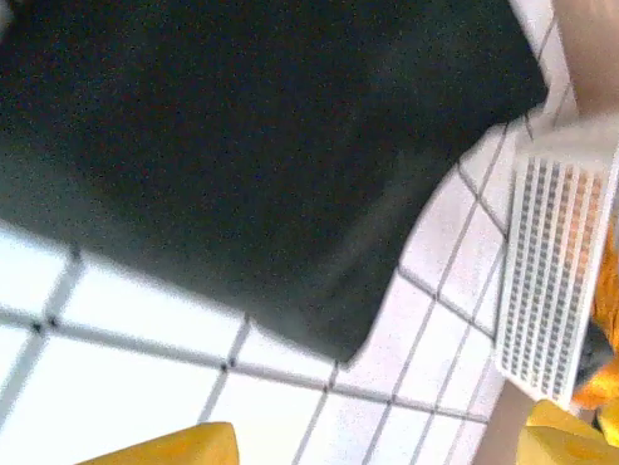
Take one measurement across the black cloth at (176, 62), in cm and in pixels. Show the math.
Real size ≈ 22.4 cm
Opposite edges: (28, 0), (443, 174)
Size in pixels = √((443 − 28)² + (174 − 0)²) = 450 px
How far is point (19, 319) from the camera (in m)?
0.183
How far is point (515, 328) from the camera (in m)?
0.553
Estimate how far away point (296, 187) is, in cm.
22.7
